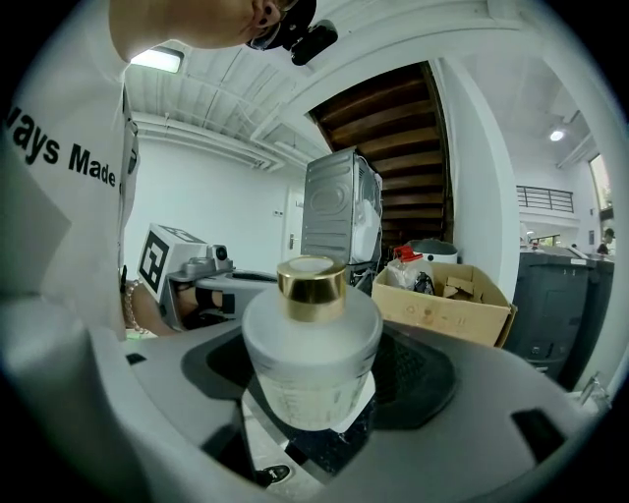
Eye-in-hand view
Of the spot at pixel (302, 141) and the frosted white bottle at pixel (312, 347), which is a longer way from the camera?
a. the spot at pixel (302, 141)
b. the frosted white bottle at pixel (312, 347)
a. the spot at pixel (302, 141)

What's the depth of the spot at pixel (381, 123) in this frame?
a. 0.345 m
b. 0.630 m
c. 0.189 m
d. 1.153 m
d. 1.153 m

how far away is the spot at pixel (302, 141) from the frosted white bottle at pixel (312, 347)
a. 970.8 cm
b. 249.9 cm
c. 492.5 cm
b. 249.9 cm

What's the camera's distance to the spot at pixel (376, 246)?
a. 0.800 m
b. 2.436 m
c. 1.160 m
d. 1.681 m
c. 1.160 m

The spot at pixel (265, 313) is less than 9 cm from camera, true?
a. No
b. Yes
b. Yes

